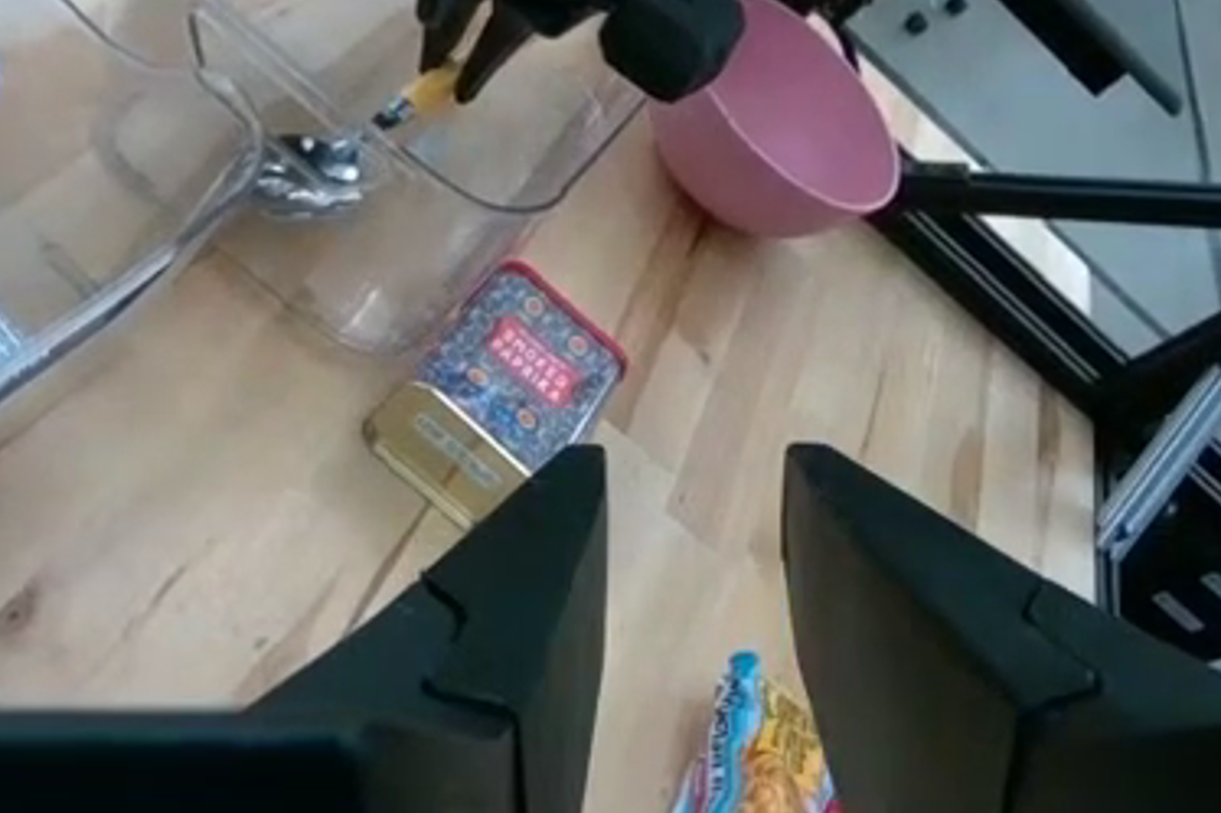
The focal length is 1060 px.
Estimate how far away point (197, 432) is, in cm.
34.7
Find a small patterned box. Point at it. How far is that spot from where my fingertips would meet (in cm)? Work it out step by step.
Where the fingertips would meet: pixel (704, 485), depth ≈ 11.0 cm
Small patterned box: pixel (507, 393), depth ≈ 37.4 cm
Forward = object depth − fingertip depth = 37.4 − 11.0 = 26.4 cm
Right of the fingertips ≈ -4.5 cm
Down from the fingertips ≈ 1.4 cm
Straight-line distance = √(forward² + right² + down²) = √(26.4² + (-4.5)² + 1.4²) = 26.8 cm
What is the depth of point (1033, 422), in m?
0.672
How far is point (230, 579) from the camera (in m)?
0.329
